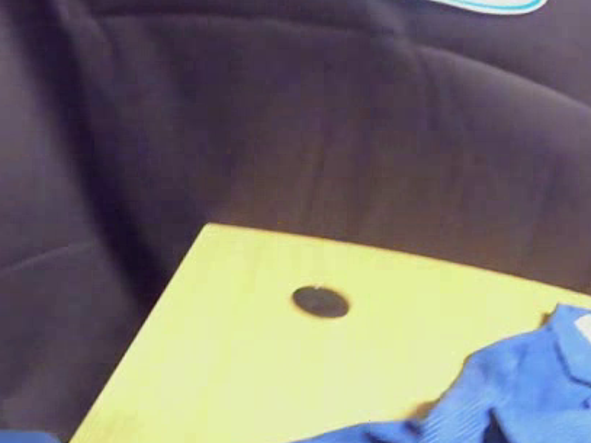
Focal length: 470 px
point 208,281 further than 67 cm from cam No.
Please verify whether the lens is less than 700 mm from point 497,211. Yes.
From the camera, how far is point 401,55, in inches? About 16.8 in.
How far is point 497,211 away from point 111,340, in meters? About 0.609 m.
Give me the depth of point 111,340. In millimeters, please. About 680 mm.
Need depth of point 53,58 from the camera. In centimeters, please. About 46.5 cm.
